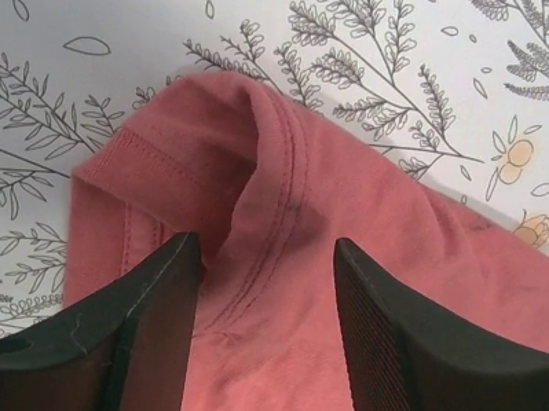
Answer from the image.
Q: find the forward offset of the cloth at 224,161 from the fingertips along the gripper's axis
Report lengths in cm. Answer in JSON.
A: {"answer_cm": 1.7}
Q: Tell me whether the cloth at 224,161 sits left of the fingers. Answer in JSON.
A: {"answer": true}
